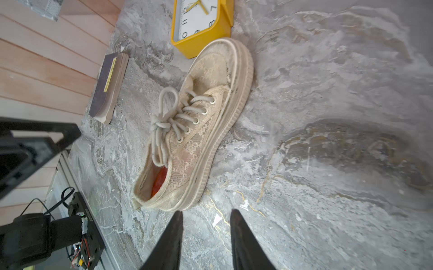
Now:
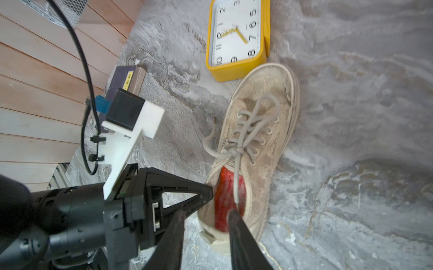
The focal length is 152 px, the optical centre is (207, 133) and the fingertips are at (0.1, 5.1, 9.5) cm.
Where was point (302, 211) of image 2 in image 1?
[256, 178]
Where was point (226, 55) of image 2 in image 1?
[191, 29]
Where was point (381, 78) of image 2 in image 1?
[337, 35]
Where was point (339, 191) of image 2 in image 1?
[290, 156]
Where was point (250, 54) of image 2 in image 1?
[211, 25]
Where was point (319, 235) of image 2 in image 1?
[269, 200]
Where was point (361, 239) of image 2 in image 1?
[307, 202]
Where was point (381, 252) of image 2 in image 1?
[325, 213]
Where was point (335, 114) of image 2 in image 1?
[291, 78]
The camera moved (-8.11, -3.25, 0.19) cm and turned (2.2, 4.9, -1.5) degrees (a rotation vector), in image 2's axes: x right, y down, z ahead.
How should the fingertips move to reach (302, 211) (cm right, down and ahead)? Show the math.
In image 1: (256, 178)
Lens distortion: small
With the camera's turn undone = (256, 178) rotated by (-2.2, -4.9, 1.5) degrees = (241, 184)
Parallax in x = 241 - 302 = -61 px
Pixels from centre = 241 - 207 = 34 px
Depth = (focal length × move right - pixels from centre × move ahead) / parallax = (152 × (-8.11) - 34 × 0.19) / (-61) = (-1232.72 - 6.46) / (-61) = -1239.18 / (-61) = 20.3 cm
Right of the camera ≈ 12.8 cm
Down from the camera ≈ 9.9 cm
From the fingertips = (right, down, depth) - fingertips = (12.8, 9.9, 20.3) - (0.1, 5.1, 9.5) = (12.7, 4.8, 10.8) cm
Would closing now pinch that exact spot? no
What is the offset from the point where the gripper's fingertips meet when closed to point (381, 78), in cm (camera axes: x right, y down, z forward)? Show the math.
In image 1: (337, 35)
Lens distortion: small
With the camera's turn undone = (337, 35) rotated by (-2.2, -4.9, 1.5) degrees = (316, 52)
Parallax in x = 316 - 381 = -65 px
Pixels from centre = 316 - 207 = 109 px
Depth = (focal length × move right - pixels from centre × move ahead) / parallax = (152 × (-8.11) - 109 × 0.19) / (-65) = (-1232.72 - 20.71) / (-65) = -1253.43 / (-65) = 19.3 cm
Right of the camera ≈ 22.3 cm
Down from the camera ≈ -6.4 cm
From the fingertips = (right, down, depth) - fingertips = (22.3, -6.4, 19.3) - (0.1, 5.1, 9.5) = (22.2, -11.5, 9.8) cm
Would closing now pinch that exact spot? no
